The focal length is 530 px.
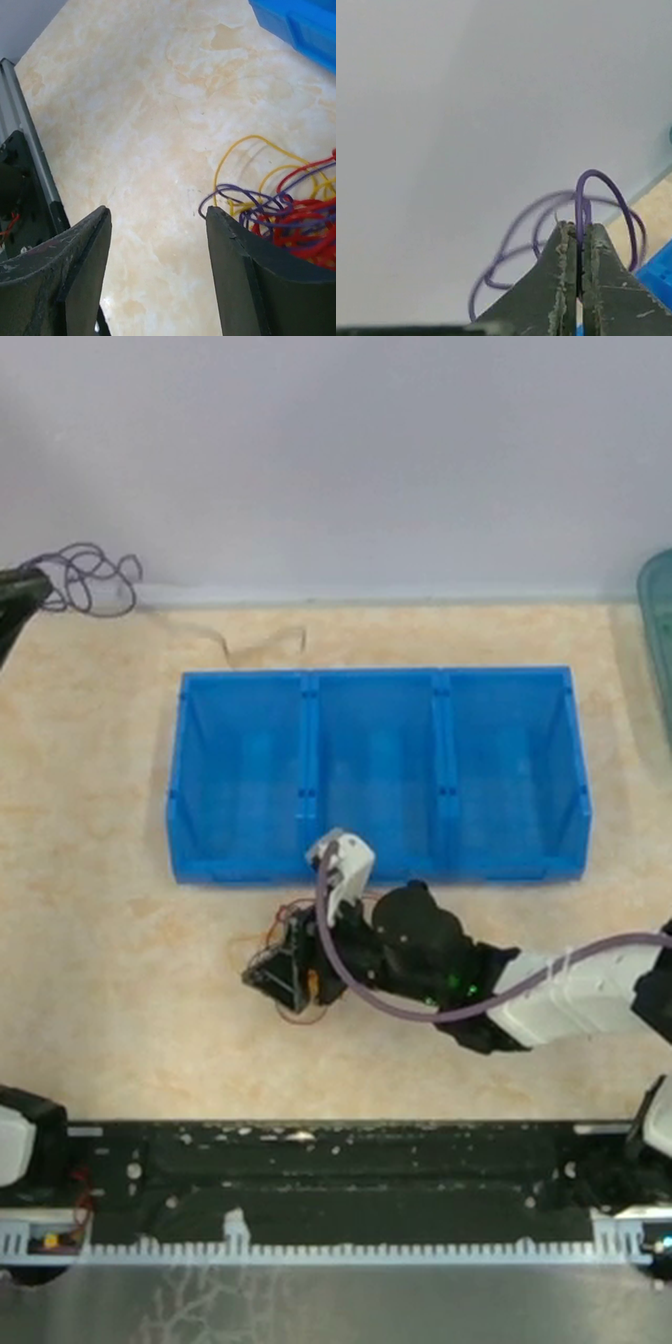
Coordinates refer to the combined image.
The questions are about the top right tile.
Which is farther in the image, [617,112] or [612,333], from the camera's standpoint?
[617,112]

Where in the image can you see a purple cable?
(593, 193)

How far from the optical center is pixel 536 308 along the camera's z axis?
0.280 ft

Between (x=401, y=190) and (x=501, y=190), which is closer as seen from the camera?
(x=401, y=190)

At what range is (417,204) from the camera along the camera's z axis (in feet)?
2.62

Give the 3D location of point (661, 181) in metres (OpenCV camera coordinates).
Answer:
(0.317, 0.028, 1.032)

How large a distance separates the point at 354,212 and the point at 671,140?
0.59 meters

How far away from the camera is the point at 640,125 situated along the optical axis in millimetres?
1005

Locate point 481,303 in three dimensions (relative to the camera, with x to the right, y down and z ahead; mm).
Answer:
(-36, 232, 923)

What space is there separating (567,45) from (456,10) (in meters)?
0.20

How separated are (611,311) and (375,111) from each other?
2.206 feet

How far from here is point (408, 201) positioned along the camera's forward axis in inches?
31.04

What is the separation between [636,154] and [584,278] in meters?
0.95

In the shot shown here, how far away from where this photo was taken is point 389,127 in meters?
0.74

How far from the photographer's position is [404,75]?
725 mm

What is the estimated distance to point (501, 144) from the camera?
0.84m

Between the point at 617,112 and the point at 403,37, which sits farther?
the point at 617,112

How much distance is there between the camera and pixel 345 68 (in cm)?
68.4
